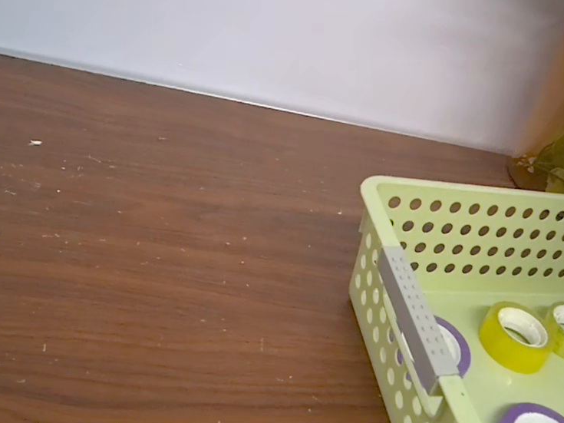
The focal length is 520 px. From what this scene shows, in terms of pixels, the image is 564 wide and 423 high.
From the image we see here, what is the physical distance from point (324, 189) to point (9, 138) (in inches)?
9.82

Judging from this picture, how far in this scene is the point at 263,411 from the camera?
0.893ft

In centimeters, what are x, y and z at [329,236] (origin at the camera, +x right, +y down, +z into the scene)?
(4.0, 2.1, 40.5)

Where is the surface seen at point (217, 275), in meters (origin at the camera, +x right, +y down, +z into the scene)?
(-0.040, 0.042, 0.349)

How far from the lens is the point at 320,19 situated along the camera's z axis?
547 mm

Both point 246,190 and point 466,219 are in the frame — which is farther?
point 246,190

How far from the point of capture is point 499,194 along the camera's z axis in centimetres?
34.2

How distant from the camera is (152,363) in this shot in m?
0.286

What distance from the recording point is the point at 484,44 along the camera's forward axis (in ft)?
1.822

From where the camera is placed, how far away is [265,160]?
0.483 m

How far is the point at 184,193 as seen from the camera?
0.418 meters

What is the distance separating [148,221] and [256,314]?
10.9cm

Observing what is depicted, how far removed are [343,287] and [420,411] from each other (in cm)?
13.5

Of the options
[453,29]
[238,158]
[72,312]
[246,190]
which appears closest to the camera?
[72,312]

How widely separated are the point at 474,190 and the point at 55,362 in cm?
26.7

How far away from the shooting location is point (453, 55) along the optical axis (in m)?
0.562

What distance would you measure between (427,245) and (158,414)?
0.202m

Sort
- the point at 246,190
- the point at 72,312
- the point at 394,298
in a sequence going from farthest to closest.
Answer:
the point at 246,190, the point at 72,312, the point at 394,298

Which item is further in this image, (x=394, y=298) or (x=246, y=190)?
(x=246, y=190)

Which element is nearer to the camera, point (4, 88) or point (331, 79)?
point (4, 88)

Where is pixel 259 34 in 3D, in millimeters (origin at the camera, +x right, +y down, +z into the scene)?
(-17, -165, 555)

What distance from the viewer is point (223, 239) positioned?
38.2 centimetres

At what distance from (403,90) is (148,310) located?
1.279 feet
